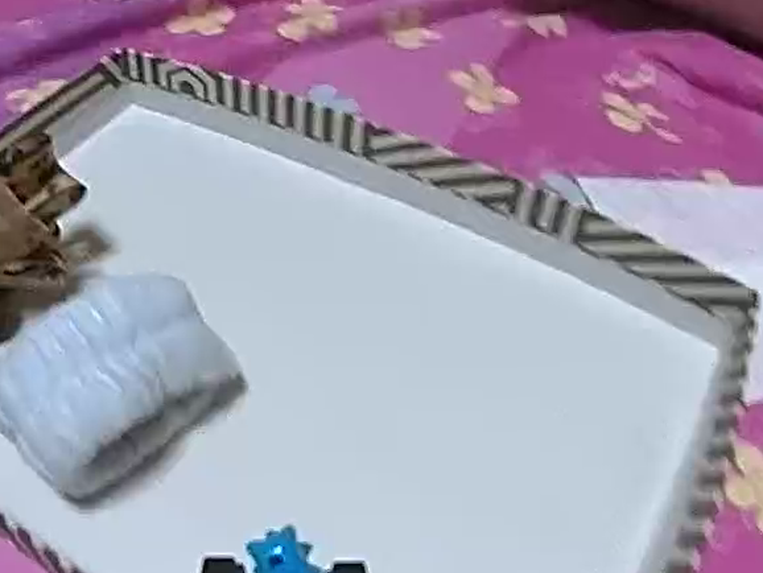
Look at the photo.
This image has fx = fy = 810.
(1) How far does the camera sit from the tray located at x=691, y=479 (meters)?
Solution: approx. 0.255 m
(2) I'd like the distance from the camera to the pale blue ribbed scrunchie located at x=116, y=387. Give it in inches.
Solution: approx. 9.8 in
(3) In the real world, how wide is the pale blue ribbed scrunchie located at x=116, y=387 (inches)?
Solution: approx. 3.0 in
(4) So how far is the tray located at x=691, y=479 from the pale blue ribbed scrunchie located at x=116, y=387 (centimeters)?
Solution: approx. 19.8 cm
